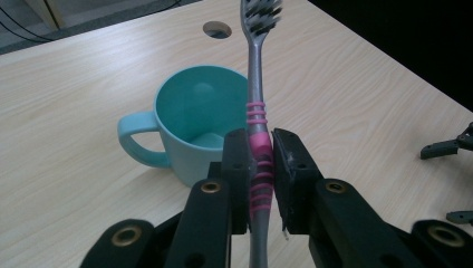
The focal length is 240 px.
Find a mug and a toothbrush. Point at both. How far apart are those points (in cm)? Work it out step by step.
Mug: pixel (192, 125), depth ≈ 26.4 cm
Toothbrush: pixel (258, 111), depth ≈ 10.9 cm
Offset in the image plane ≈ 5.8 cm
Depth offset = 26.4 - 10.9 = 15.5 cm
Total distance = √(offset in the image plane² + depth offset²) = √(5.8² + 15.5²) = 16.5 cm
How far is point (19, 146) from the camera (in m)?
0.245
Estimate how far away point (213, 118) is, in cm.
26.8
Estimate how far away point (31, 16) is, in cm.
131.5
